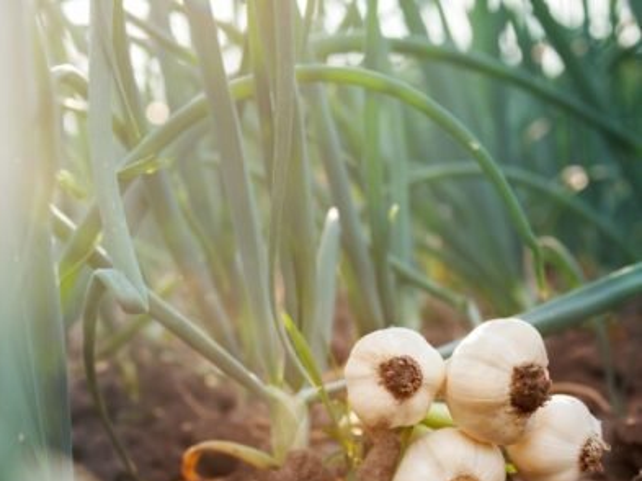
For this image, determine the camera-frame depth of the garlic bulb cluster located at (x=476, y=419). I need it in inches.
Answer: 27.4 inches
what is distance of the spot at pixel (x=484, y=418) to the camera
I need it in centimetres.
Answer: 69.5 centimetres
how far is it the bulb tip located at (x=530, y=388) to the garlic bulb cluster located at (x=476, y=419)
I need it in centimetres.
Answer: 2.8 centimetres
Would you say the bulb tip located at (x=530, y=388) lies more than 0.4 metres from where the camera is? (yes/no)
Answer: yes
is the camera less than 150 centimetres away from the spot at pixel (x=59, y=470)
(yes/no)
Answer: yes
